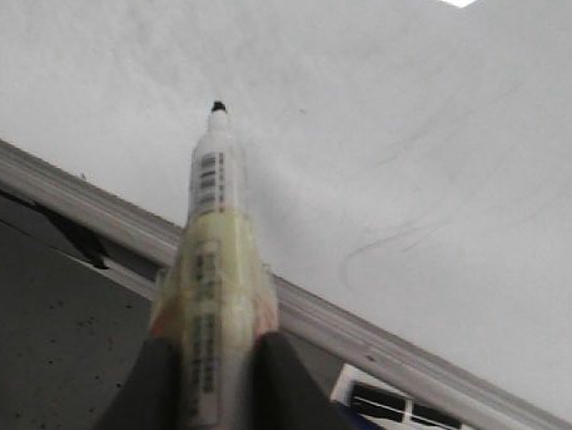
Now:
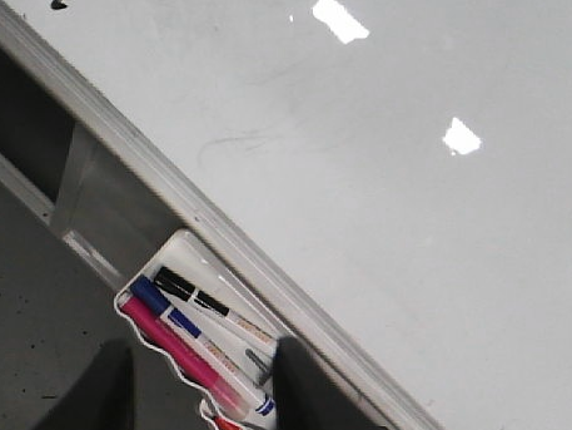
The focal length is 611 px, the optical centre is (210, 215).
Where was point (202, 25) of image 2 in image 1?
[283, 114]
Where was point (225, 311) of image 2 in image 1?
[457, 424]
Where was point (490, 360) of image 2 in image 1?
out of view
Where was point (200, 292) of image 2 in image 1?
[415, 406]
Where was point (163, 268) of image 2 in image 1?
[356, 386]
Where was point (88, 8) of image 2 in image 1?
[143, 142]
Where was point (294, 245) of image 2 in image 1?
[528, 361]
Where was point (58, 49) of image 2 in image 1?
[130, 201]
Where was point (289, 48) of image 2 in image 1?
[415, 99]
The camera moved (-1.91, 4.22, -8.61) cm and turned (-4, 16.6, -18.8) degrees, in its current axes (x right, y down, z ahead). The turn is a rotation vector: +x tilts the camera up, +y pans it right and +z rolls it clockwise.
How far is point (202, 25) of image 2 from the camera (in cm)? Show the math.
In image 1: (283, 114)
Lens distortion: small
Corrected for the turn = (283, 114) rotated by (4, -16.6, 18.8) degrees = (144, 70)
Parallax in x = 144 - 202 = -58 px
Pixels from centre = 144 - 210 = -66 px
Depth = (focal length · move right - pixels from centre · move ahead) / parallax = (611 · (-1.91) - (-66) · (-8.61)) / (-58) = (-1167.01 - 568.26) / (-58) = -1735.27 / (-58) = 29.9 cm
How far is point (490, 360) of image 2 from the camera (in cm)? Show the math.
In image 1: out of view, so can't triangulate
Estimated depth ≈ 31.5 cm
